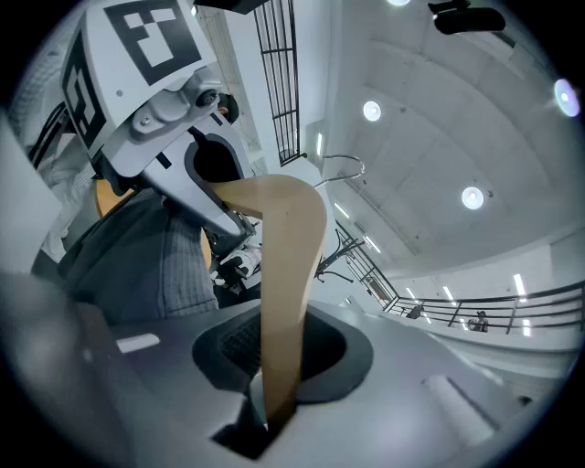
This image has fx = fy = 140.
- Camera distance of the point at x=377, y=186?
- Its depth is about 4.833 m.
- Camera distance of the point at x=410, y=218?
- Its depth is about 4.261 m.
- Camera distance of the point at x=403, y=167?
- Its depth is about 3.526 m.
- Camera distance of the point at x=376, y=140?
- Its depth is about 3.729 m.
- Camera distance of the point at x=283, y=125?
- Its depth is about 3.078 m.
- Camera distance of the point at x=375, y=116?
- Its depth is about 2.439 m.
